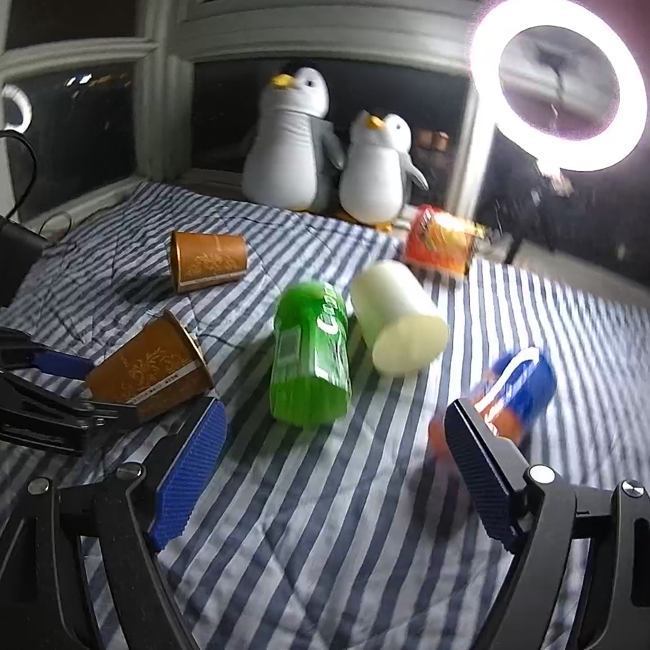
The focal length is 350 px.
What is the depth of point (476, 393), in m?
0.240
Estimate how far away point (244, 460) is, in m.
0.231
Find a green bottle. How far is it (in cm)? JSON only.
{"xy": [309, 380], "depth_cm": 23.3}
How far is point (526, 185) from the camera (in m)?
0.511
